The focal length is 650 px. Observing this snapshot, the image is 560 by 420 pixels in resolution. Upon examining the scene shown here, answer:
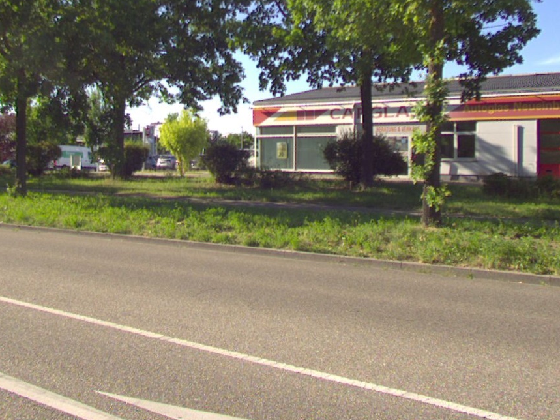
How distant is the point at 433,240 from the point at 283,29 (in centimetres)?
1105

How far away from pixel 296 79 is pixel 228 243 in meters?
10.6

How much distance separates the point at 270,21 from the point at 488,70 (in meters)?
7.23

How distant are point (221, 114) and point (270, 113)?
27.1ft

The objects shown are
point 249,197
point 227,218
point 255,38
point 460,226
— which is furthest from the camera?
point 249,197

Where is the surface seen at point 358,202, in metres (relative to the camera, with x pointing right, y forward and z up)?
(2.23, 19.78, 0.25)

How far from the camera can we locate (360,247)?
11.4 metres

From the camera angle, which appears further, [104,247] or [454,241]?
[104,247]

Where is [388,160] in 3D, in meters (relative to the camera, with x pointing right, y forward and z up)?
(3.58, 22.79, 1.68)

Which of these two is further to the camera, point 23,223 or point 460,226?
point 23,223

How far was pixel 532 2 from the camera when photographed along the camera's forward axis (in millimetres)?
11644

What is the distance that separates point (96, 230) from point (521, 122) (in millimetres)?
22396

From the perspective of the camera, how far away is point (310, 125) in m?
35.5

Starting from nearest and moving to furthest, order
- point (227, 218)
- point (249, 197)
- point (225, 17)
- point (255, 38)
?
1. point (227, 218)
2. point (255, 38)
3. point (249, 197)
4. point (225, 17)

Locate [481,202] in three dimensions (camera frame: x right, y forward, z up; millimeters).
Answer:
(5612, 19624, 270)

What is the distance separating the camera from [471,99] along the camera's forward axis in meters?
19.6

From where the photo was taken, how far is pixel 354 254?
11.0m

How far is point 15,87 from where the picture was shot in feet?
61.4

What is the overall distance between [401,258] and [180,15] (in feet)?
56.7

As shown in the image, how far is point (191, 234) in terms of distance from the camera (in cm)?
1274

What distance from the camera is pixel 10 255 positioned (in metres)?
10.5

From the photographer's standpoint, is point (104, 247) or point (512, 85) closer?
point (104, 247)

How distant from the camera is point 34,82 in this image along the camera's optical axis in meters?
16.5
